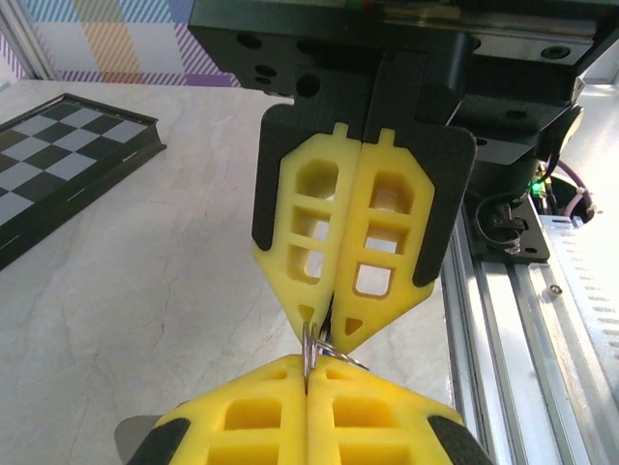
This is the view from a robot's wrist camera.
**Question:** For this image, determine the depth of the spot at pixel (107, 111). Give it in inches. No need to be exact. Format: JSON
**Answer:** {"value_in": 20}

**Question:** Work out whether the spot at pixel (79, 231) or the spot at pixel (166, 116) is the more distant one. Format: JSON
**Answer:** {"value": "spot at pixel (166, 116)"}

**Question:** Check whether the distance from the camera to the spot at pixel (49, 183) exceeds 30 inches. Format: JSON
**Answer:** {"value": false}

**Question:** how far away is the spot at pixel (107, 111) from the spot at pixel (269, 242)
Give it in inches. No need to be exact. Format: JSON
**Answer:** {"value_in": 20}

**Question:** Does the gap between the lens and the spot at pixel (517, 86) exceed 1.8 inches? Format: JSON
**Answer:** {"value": true}

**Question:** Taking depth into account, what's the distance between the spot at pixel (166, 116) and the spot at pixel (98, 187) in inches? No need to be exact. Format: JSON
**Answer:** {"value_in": 7}

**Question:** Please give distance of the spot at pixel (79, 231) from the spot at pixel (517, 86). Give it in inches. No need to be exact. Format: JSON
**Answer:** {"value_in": 17}

